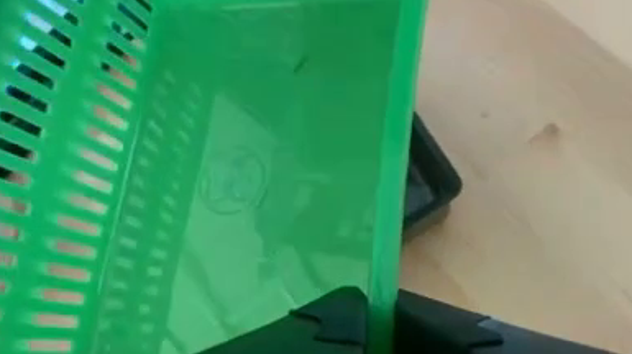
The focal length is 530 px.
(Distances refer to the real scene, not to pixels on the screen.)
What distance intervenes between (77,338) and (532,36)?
28.7 cm

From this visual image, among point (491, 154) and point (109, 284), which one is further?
point (491, 154)

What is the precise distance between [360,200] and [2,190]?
0.11 metres

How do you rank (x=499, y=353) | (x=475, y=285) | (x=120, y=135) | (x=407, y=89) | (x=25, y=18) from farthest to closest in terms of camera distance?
(x=475, y=285) → (x=120, y=135) → (x=25, y=18) → (x=407, y=89) → (x=499, y=353)

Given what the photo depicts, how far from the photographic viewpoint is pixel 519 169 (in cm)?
29.3

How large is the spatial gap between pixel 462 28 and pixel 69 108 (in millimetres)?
246

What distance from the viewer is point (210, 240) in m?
0.20

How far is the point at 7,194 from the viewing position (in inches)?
6.63

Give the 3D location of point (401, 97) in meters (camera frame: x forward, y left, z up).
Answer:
(0.107, -0.017, 0.016)

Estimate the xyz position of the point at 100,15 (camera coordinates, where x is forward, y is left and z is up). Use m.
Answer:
(0.202, 0.079, 0.059)

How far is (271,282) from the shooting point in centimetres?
18.2

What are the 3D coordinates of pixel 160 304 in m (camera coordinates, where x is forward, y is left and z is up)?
(0.192, 0.057, -0.047)

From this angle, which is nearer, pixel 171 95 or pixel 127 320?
pixel 127 320

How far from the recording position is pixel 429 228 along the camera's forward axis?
298 millimetres

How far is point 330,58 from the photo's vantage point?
0.20 metres

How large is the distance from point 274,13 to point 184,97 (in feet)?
0.16

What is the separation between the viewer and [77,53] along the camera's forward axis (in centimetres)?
19.3

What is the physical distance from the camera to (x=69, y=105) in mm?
190

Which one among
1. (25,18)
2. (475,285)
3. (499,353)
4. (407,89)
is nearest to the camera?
(499,353)

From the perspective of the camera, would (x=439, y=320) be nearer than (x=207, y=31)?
Yes

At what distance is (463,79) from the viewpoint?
1.079 ft

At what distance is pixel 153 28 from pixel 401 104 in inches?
5.89

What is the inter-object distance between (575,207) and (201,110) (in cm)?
19.3
